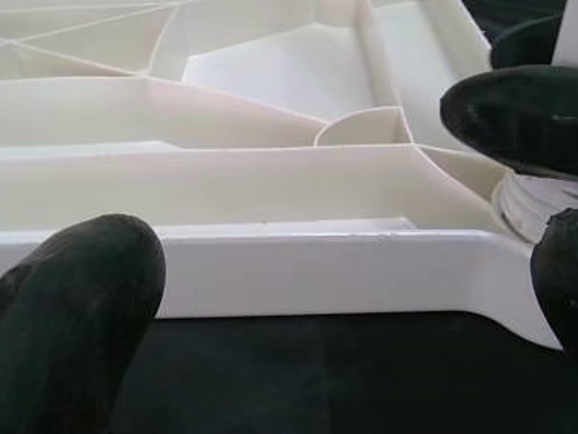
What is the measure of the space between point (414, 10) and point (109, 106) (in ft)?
0.637

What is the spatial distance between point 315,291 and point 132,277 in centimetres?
8.7

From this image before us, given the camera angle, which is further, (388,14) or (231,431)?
(388,14)

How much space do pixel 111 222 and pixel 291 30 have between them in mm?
262

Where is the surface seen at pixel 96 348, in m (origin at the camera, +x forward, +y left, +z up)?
(0.073, 0.023, -0.016)

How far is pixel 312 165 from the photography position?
0.614ft

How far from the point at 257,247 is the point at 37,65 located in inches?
6.47

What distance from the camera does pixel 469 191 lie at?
167mm

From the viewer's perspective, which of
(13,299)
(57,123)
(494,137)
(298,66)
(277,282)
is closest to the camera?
(13,299)

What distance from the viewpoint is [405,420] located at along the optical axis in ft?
0.492

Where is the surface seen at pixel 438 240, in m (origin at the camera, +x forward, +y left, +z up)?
(0.153, -0.037, -0.006)

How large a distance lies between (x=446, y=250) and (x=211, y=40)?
0.665ft

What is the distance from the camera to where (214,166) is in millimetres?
189

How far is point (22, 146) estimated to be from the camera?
23.5 centimetres

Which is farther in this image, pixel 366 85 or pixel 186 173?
pixel 366 85

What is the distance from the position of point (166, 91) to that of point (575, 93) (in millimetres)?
156

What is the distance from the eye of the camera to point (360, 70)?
0.296 m

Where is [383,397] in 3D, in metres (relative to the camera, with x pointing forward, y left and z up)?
(0.155, -0.024, -0.046)

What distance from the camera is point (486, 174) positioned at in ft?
0.563

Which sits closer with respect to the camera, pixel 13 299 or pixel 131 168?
pixel 13 299

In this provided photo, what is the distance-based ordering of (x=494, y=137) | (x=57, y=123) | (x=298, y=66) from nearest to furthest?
(x=494, y=137)
(x=57, y=123)
(x=298, y=66)

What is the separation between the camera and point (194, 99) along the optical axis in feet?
0.762

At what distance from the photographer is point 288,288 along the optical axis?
0.548ft
